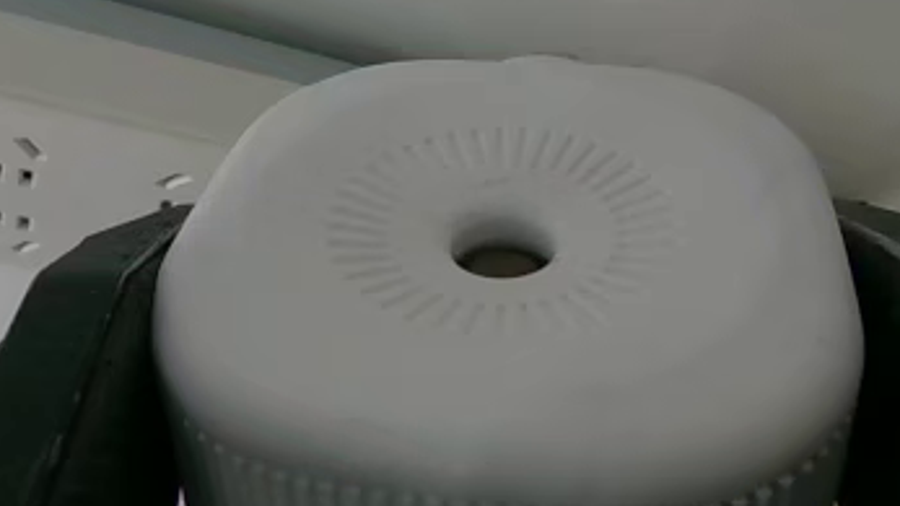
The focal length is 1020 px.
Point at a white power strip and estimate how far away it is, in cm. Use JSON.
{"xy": [19, 115], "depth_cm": 18.7}
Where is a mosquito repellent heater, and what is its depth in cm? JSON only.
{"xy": [509, 336], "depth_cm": 7.4}
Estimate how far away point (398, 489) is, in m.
0.067
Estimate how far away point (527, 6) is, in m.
0.193
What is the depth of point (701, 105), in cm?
9.7
